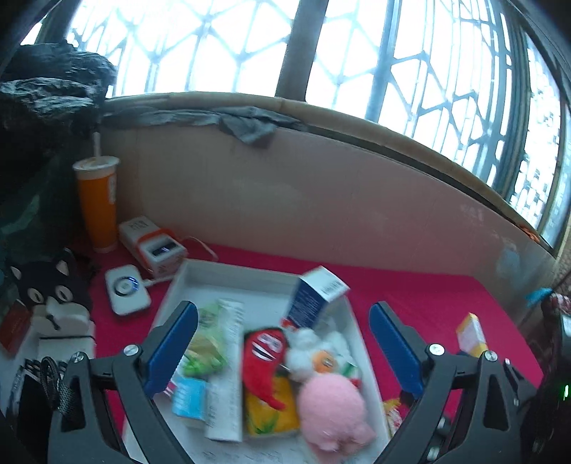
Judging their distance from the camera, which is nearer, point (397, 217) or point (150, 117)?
point (150, 117)

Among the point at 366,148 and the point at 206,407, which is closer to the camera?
the point at 206,407

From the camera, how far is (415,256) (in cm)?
49.0

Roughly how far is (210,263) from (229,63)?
51.7 cm

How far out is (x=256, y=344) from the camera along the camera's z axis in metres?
0.206

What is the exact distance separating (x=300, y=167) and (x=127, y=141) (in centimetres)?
34.1

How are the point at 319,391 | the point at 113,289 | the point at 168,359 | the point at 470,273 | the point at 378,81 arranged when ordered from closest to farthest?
1. the point at 168,359
2. the point at 319,391
3. the point at 113,289
4. the point at 378,81
5. the point at 470,273

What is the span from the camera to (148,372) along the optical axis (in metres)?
0.055

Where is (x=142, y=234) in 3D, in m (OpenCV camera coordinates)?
(-0.248, -0.010, 0.327)

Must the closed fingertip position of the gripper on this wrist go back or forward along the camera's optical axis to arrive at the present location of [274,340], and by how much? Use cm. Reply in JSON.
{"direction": "forward", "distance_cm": 8.7}

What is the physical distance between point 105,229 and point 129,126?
0.199m

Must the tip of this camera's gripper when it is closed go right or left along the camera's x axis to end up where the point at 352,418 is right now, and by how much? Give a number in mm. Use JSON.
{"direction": "right", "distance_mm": 60}

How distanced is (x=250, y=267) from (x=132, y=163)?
315 millimetres

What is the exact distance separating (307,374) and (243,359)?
0.065 metres

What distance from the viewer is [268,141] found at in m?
0.344

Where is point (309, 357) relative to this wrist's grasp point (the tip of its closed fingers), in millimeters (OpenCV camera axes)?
(27, 84, 69)

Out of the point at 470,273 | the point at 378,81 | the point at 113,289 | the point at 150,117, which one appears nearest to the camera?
the point at 113,289

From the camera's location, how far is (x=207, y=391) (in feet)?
0.513

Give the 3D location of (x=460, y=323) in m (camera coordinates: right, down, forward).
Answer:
(0.406, 0.191, 0.353)

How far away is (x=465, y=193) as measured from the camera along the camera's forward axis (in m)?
0.416

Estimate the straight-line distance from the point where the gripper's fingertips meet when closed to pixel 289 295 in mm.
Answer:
231

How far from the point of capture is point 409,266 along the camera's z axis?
50.5cm

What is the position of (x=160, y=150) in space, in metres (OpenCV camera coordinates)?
(-0.226, -0.165, 0.332)

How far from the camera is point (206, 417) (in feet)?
0.403

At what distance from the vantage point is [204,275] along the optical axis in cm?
32.7

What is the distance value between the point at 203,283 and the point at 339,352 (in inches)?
9.03

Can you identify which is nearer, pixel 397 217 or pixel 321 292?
pixel 321 292
